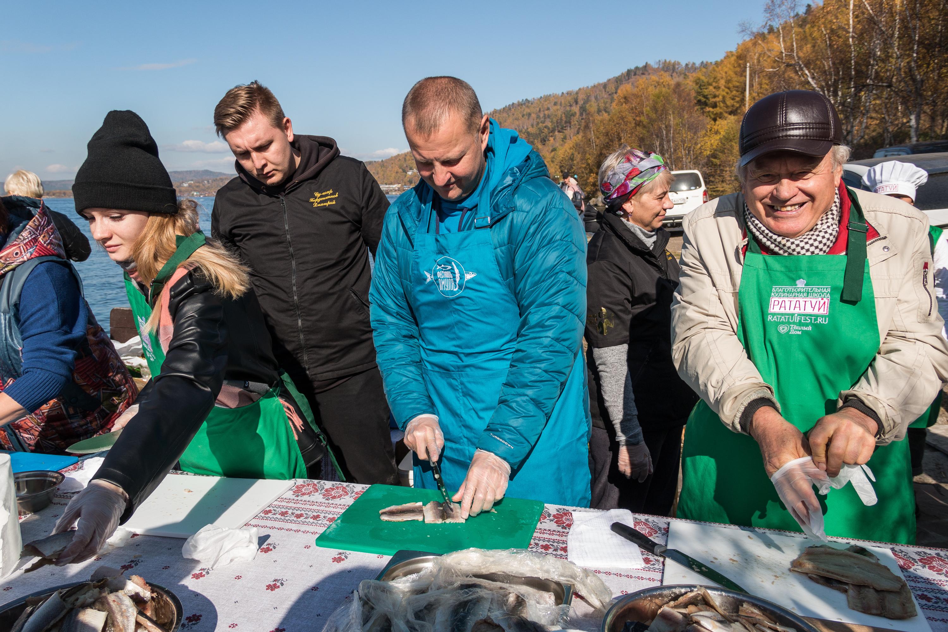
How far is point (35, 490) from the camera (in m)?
1.947
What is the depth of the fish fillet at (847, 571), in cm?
130.0
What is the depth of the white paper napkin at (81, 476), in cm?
215.6
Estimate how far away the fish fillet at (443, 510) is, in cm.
166.1
